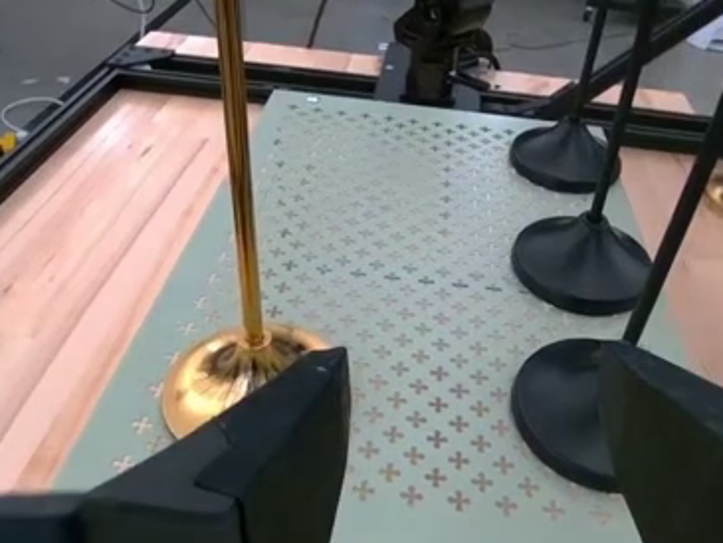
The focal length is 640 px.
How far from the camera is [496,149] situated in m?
0.406

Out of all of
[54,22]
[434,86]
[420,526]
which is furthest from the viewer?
[54,22]

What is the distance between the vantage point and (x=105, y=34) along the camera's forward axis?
3.009 meters

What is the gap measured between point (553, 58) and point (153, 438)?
320.8cm

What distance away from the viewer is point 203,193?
618 mm

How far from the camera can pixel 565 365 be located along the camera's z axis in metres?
0.250

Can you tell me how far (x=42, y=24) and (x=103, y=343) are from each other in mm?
3092

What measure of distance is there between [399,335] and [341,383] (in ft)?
0.597

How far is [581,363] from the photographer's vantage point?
0.250 m

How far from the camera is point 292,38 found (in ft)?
9.869

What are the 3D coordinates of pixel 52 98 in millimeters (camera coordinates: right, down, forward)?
(-1160, -657, 2519)

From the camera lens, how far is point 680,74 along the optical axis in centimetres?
304.3

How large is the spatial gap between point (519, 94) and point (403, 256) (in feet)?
1.720

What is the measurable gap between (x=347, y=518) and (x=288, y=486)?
15.2 cm

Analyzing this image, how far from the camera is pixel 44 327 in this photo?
1.572ft

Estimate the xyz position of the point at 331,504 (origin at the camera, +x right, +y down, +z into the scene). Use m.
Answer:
(-0.004, 0.033, 0.093)

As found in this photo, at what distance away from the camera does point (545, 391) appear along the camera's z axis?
0.794 ft

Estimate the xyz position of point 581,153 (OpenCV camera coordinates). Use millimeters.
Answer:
(133, -71, 374)

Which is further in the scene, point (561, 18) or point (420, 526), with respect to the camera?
point (561, 18)

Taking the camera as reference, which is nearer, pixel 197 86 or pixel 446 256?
pixel 446 256

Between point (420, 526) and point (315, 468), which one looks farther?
point (420, 526)

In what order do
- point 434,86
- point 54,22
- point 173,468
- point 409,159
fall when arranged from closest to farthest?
point 173,468, point 409,159, point 434,86, point 54,22

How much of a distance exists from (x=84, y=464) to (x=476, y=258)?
0.193 m
